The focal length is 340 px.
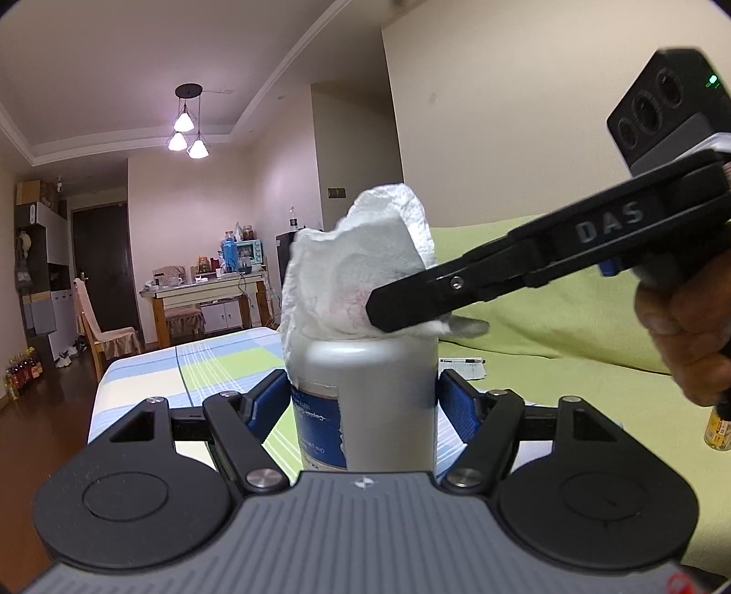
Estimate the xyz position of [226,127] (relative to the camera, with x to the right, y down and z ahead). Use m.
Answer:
(-1.904, -2.300, 3.924)

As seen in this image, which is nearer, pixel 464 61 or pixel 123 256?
pixel 464 61

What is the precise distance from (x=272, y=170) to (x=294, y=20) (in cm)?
192.0

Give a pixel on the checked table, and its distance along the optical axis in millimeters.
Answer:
(215, 361), 614 millimeters

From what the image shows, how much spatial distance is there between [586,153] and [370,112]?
2565 millimetres

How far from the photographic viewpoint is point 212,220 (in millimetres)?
4237

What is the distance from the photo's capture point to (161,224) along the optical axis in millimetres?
3849

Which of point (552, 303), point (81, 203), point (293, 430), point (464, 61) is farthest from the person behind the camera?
point (81, 203)

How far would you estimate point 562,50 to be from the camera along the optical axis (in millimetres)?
1032

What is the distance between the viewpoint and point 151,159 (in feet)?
12.033

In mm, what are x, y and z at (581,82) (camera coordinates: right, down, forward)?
(908, -919, 1024)

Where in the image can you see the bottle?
[375,407]

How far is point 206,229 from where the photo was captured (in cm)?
419.8

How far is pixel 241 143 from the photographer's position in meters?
4.123

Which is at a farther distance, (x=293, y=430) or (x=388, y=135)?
(x=388, y=135)

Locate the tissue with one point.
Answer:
(361, 274)

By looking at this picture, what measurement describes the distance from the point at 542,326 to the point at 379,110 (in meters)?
2.988

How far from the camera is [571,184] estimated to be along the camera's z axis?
1217 mm

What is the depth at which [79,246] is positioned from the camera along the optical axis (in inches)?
168.20

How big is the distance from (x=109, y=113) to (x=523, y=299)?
4.398 meters
